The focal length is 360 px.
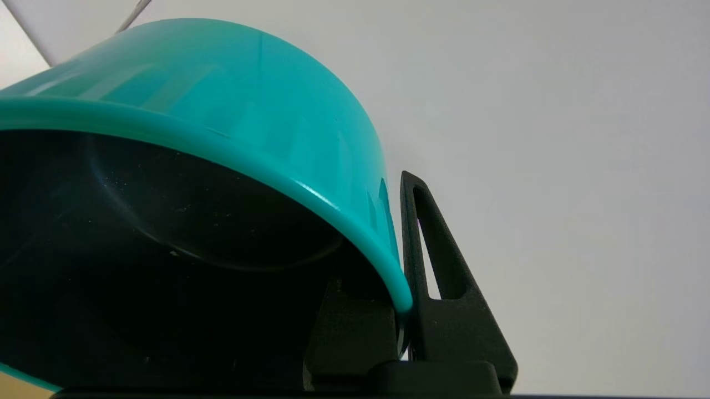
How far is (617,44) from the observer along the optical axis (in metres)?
0.169

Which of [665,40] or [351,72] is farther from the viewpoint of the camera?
[351,72]

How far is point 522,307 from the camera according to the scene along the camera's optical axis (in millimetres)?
237

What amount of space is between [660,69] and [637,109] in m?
0.019

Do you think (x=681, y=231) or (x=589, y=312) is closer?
(x=681, y=231)

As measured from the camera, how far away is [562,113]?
0.615ft

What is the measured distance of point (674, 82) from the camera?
6.61 inches

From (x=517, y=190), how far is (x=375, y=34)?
0.122 meters

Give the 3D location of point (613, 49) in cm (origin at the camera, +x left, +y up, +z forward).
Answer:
(-12.2, 7.3, 17.0)

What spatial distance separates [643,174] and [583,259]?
0.057m

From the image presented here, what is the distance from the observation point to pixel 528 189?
20.7 cm

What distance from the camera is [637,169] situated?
18.6 cm

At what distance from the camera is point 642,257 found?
201mm

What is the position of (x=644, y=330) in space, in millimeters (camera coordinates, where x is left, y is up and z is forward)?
(-174, -78, 217)

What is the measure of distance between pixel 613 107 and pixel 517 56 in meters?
0.054

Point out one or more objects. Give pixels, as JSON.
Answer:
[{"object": "saucepan", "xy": [222, 100]}]

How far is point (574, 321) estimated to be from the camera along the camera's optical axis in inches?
9.00

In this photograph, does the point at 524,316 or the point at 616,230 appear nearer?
the point at 616,230
